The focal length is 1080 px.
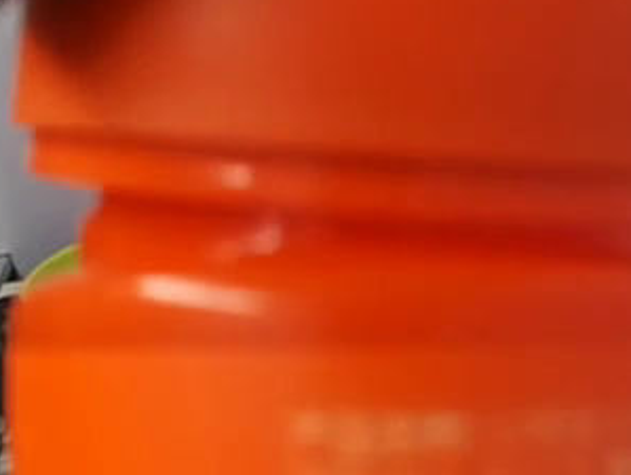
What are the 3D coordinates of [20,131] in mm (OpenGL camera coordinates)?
(-201, 72, -721)

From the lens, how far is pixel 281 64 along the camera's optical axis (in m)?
0.054

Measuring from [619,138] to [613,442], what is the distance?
1.6cm

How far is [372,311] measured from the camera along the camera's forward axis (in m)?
0.053

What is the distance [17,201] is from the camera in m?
0.744

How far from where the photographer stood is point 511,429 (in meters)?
0.052

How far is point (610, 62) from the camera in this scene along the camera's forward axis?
2.17 inches

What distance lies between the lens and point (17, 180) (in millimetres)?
737

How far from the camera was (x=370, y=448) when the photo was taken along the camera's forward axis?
0.172ft

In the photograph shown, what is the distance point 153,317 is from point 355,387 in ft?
0.036

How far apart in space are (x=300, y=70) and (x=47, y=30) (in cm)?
1.6

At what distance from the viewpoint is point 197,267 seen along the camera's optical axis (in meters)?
0.055

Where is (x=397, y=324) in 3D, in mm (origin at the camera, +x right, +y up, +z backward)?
(4, -4, -53)

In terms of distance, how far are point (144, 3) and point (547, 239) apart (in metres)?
0.025

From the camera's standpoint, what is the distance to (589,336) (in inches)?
2.10

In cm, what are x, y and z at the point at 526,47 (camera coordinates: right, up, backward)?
(1.1, 1.0, -5.4)
